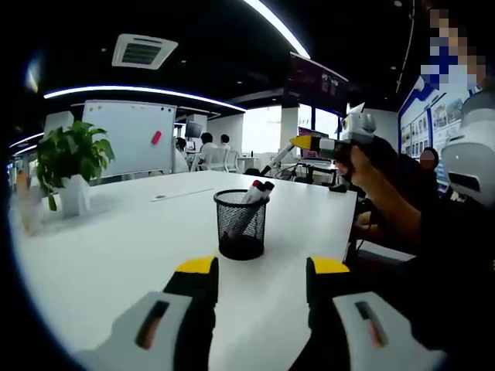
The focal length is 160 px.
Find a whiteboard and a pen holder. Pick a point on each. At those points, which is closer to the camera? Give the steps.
Whiteboard: at (131, 124), depth ~ 94.1 cm
Pen holder: at (241, 220), depth ~ 23.2 cm
Depths: 23.2 < 94.1
Closer to the camera: pen holder
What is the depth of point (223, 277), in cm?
20.5
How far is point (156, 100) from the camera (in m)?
3.762
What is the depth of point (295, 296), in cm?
17.2
